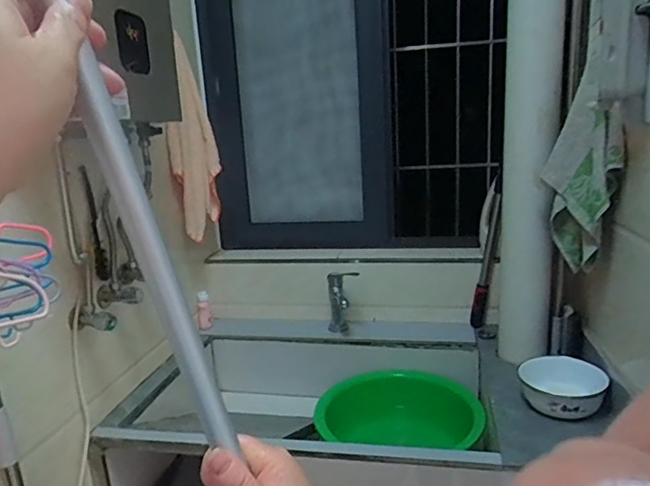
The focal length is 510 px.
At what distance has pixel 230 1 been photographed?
4.631 ft

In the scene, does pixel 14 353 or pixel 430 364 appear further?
pixel 430 364

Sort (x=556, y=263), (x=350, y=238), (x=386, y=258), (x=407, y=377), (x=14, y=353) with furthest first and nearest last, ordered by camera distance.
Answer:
(x=350, y=238) → (x=386, y=258) → (x=407, y=377) → (x=556, y=263) → (x=14, y=353)

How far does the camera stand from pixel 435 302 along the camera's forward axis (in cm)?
139.0

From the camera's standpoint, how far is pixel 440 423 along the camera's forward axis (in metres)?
1.246

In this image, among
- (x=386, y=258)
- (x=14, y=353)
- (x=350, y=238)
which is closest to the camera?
(x=14, y=353)

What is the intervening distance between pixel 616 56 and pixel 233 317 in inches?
49.97

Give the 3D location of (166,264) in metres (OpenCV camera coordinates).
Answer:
(-0.098, 0.013, 0.315)

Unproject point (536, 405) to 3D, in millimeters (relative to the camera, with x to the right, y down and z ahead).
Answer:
(389, 299, 937)

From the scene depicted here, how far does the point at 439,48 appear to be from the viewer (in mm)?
1563

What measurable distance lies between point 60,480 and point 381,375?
725 millimetres

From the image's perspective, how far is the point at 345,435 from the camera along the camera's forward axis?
1287 mm

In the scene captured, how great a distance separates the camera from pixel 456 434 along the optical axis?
1.236 metres

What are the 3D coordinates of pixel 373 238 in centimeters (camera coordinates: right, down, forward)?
(14.8, -1.2, 154.7)

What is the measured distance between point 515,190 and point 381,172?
0.529m

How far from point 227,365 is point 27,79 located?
131.2 cm

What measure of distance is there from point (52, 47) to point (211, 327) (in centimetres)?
132.6

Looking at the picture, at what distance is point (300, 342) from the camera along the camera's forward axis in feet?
4.635

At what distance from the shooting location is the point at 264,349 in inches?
56.51

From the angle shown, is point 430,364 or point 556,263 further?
point 430,364

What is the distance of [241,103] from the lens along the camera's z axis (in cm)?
152.4

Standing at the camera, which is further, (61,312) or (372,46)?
(372,46)
